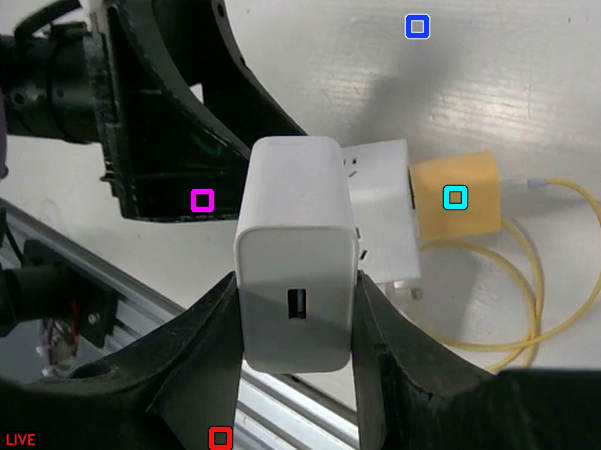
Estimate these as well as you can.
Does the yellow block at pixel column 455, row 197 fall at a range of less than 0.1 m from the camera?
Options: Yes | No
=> No
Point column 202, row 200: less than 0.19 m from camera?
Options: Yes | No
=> No
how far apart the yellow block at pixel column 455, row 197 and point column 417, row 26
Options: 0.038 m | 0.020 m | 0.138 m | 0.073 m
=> 0.138 m
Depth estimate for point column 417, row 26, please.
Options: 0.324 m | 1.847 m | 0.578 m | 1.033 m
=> 0.324 m
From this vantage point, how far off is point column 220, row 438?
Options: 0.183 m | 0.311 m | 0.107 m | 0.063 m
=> 0.107 m
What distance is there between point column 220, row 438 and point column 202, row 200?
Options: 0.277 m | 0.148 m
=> 0.148 m
